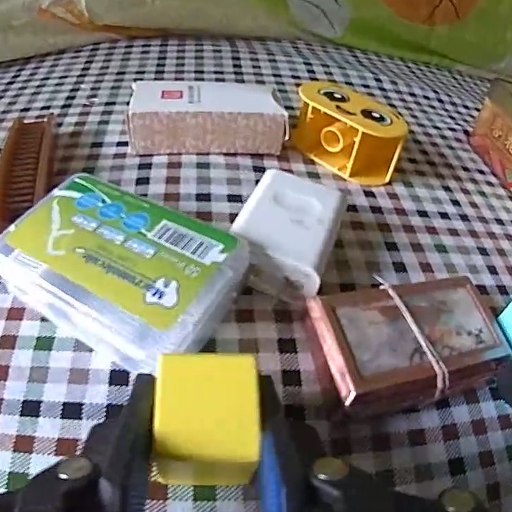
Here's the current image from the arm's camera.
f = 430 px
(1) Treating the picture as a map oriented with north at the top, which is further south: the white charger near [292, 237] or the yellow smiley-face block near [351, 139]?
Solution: the white charger
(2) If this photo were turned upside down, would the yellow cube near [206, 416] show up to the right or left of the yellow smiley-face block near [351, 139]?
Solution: right
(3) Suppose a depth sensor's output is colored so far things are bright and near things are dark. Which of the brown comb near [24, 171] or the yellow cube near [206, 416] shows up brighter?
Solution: the brown comb
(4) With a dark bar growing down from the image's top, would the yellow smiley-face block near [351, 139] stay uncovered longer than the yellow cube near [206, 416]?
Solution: no
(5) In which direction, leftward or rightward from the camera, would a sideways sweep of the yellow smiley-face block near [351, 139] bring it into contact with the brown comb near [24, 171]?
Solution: leftward
